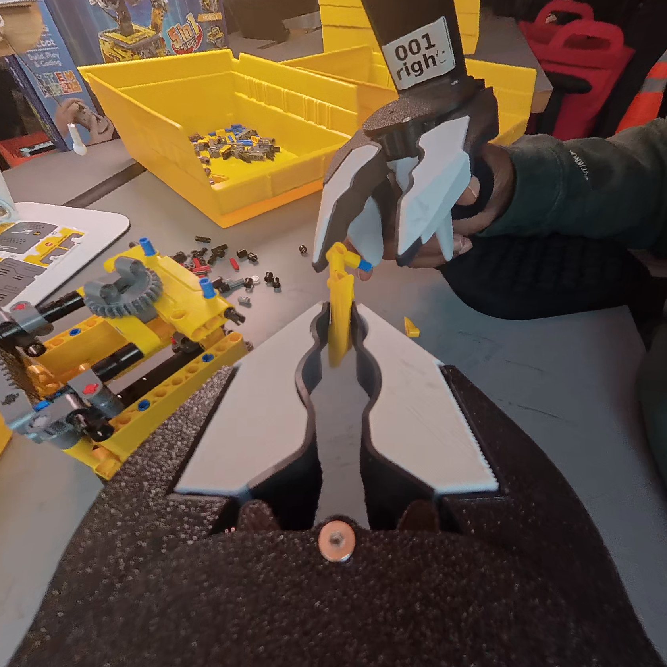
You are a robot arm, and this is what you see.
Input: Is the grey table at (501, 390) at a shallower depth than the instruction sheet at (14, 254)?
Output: Yes
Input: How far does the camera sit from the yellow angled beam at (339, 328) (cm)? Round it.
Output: Roughly 13 cm
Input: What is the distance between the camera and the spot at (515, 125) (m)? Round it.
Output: Roughly 0.44 m
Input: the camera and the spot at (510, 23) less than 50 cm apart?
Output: No
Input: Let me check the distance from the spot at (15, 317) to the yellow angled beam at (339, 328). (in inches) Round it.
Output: Roughly 5 in
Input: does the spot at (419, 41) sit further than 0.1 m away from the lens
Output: Yes
